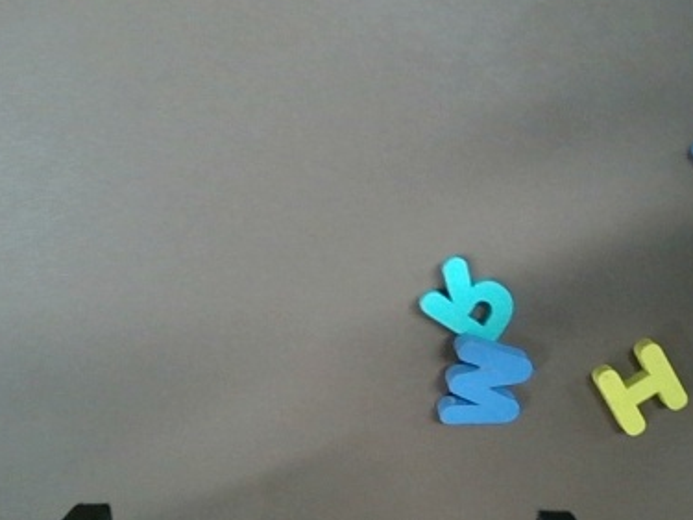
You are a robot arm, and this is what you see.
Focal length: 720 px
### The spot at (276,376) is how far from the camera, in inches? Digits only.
11.3

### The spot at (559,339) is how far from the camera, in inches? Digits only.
11.4

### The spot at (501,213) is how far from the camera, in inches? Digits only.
11.1

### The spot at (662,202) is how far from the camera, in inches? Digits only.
11.2

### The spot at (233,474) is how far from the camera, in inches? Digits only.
11.5

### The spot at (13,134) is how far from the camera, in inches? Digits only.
10.7

